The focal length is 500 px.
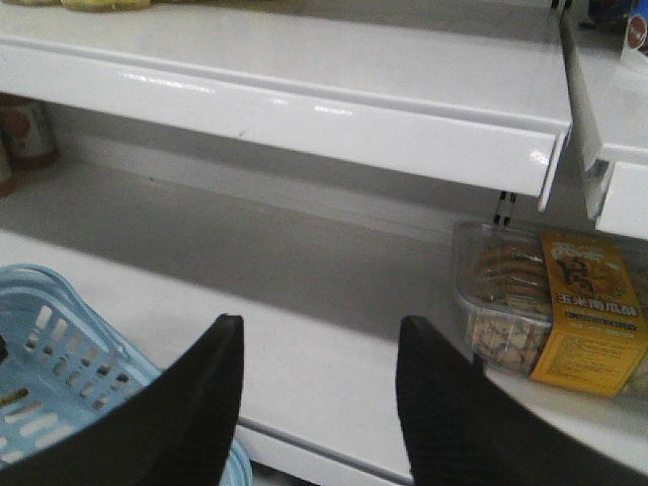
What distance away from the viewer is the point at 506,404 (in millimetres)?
81

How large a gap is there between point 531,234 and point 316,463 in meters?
0.320

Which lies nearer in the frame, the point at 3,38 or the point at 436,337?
the point at 436,337

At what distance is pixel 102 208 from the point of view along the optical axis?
0.746m

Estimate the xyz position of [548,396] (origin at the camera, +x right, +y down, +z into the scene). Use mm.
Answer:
(210, 158, 473)

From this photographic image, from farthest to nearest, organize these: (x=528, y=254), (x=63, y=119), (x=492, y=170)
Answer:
1. (x=63, y=119)
2. (x=528, y=254)
3. (x=492, y=170)

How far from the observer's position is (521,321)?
0.438 m

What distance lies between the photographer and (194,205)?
757mm

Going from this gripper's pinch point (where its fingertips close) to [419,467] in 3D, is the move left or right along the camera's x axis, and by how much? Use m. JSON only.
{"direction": "right", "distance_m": 0.020}

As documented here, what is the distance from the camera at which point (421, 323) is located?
11.4 centimetres

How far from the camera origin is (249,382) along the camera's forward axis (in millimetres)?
477

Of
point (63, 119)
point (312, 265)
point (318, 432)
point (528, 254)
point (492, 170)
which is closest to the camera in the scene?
point (492, 170)

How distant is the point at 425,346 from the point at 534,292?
1.316 feet

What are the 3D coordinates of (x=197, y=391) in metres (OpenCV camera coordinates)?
(-0.021, 0.027, 0.083)

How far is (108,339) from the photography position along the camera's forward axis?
1.335ft

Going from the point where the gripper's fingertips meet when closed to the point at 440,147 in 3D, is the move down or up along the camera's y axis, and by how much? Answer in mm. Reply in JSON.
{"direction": "up", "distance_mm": 69}

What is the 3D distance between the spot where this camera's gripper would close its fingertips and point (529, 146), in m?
0.159

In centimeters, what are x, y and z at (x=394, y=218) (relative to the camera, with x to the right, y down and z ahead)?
(9.7, -1.3, 68.9)

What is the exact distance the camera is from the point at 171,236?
68.6cm

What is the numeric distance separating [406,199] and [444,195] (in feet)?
0.168

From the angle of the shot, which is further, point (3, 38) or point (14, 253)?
point (14, 253)

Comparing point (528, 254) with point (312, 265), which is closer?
point (528, 254)

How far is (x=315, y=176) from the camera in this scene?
27.78 inches

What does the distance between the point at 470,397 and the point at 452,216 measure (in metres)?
0.592

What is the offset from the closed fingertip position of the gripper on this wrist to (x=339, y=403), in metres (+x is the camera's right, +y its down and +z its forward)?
(0.014, 0.131, 0.339)

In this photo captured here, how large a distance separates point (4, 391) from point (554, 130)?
50.2 centimetres

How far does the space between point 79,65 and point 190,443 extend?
29.0 centimetres
